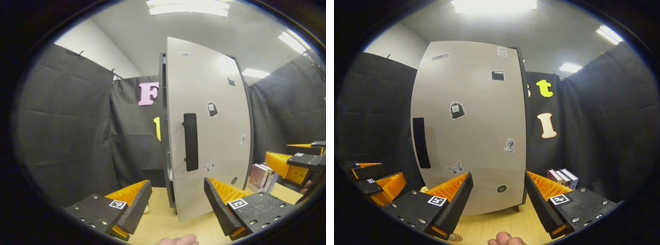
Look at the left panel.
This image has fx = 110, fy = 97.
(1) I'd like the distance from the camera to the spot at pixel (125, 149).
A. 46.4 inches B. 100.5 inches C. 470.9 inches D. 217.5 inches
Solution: A
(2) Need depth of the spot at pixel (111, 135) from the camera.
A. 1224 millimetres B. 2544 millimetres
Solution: A
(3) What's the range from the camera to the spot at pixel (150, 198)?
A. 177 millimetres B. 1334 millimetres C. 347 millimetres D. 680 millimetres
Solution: D
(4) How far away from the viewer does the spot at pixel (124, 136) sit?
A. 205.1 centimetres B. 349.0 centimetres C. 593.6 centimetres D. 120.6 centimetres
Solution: D
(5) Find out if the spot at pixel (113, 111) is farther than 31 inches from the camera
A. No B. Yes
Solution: B
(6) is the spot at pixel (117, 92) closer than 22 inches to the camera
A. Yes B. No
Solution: B
